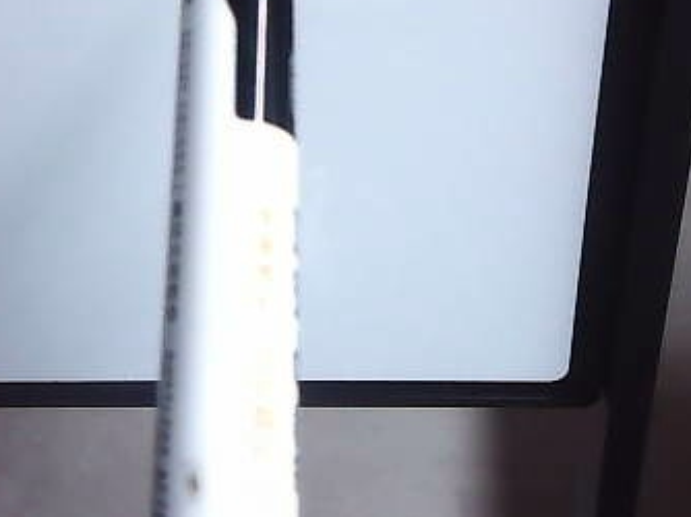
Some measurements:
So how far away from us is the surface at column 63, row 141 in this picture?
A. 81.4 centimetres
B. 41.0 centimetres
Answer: B
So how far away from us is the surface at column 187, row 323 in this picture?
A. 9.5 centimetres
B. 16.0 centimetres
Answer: A
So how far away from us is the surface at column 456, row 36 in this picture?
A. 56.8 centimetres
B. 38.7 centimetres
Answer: B
